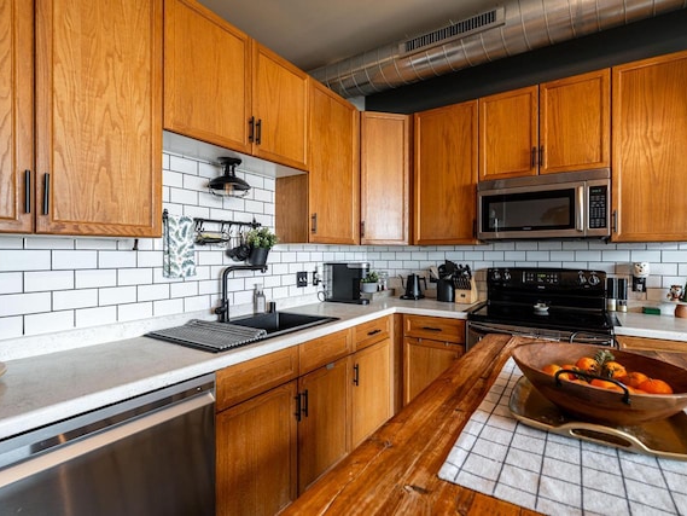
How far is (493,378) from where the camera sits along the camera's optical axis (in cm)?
103

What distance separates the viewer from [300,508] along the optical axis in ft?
1.76

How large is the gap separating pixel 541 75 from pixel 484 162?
796 millimetres

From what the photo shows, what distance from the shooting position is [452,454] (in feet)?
2.13

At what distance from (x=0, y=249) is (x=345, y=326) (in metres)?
1.53

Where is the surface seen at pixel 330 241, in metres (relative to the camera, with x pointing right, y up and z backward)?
(-0.09, 0.12, -2.54)

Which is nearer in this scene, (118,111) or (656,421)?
(656,421)

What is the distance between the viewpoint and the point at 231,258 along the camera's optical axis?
87.4 inches

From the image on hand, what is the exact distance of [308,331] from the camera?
1853mm

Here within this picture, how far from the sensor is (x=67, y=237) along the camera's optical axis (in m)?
1.46

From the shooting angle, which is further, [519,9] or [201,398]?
[519,9]

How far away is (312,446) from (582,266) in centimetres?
218

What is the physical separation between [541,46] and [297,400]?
2531 mm

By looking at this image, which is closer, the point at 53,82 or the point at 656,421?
the point at 656,421

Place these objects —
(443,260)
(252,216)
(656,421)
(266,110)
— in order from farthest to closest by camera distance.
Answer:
(443,260) → (252,216) → (266,110) → (656,421)

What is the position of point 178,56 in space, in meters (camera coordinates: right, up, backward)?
(-0.71, 0.87, -1.60)

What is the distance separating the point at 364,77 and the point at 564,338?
7.45 feet

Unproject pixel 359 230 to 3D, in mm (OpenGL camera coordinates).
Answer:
(126, 215, -2833)

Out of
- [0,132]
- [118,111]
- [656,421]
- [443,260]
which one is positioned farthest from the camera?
[443,260]

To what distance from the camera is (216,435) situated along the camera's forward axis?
4.57 ft

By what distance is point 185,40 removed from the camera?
1.63 meters

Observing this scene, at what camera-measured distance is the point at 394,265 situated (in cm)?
338

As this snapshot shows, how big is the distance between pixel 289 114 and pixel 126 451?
1793mm
